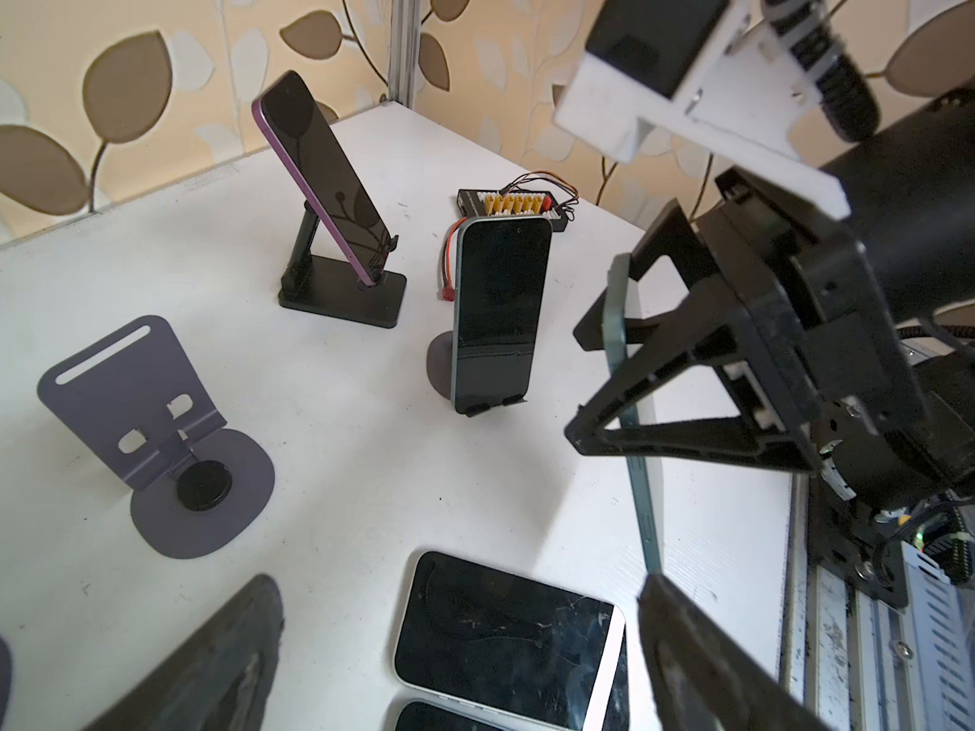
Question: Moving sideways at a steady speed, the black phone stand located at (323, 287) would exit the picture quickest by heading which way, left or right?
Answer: left

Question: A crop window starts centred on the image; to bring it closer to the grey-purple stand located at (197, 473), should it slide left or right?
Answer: left

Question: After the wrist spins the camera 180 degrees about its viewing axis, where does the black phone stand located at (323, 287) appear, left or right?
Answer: right

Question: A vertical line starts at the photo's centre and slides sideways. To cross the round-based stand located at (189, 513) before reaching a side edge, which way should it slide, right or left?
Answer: left

